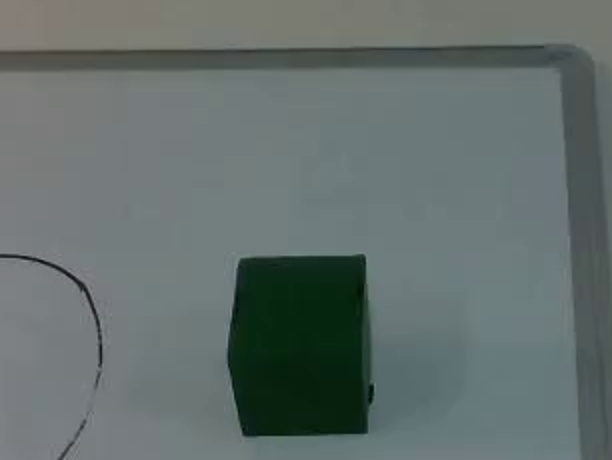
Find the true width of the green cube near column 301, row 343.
0.051 m.
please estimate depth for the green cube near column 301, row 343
0.440 m.
